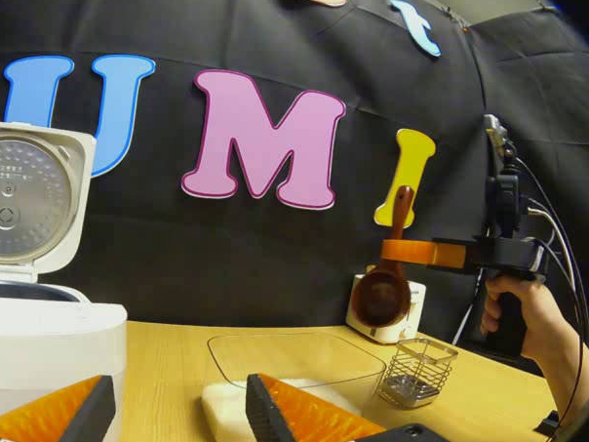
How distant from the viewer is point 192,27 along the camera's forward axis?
54.7 centimetres

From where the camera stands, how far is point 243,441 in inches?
9.82

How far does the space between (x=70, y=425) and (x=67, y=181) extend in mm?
401

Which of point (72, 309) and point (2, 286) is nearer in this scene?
point (72, 309)

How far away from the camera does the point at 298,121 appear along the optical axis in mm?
660

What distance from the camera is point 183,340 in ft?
1.901

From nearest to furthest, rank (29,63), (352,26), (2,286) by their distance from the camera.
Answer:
(2,286)
(29,63)
(352,26)

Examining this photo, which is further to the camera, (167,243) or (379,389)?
(167,243)

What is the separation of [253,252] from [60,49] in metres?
0.667

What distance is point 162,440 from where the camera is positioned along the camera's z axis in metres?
0.245

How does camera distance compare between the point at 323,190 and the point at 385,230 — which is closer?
the point at 323,190

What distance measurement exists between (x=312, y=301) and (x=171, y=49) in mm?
751

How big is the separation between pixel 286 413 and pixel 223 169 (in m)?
0.566

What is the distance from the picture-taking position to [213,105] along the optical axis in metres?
0.578

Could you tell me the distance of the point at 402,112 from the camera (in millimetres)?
774

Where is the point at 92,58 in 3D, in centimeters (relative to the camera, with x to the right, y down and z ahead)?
(-36.6, -39.4, 45.8)

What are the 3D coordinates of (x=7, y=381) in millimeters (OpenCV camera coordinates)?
(-163, 115, 104)

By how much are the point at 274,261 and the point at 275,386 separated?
0.594 m

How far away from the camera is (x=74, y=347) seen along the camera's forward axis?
0.145 metres

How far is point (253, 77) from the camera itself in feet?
2.014

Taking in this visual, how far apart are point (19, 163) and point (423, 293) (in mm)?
851

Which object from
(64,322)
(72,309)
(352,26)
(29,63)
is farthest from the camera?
(352,26)

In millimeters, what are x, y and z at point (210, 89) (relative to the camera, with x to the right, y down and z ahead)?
(-150, -307, 572)
